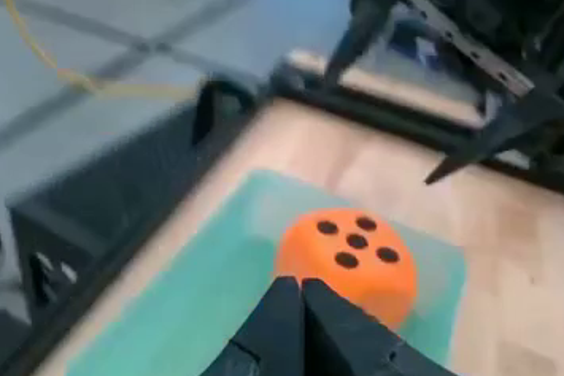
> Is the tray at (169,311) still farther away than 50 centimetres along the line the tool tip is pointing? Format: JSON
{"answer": false}
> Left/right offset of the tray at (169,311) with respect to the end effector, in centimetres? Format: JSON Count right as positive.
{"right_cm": -6.9}
